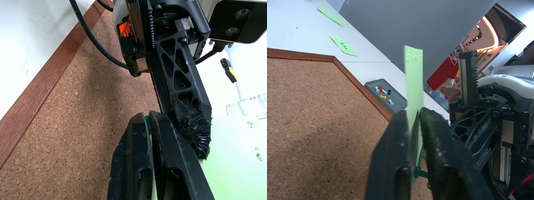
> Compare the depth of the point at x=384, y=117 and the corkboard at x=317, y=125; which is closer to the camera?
corkboard at x=317, y=125
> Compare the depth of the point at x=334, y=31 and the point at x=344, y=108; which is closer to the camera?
point at x=344, y=108
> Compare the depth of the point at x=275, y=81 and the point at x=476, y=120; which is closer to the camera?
point at x=476, y=120
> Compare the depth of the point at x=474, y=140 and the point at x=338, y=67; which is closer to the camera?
point at x=474, y=140
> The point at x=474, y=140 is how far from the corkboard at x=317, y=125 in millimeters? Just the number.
151
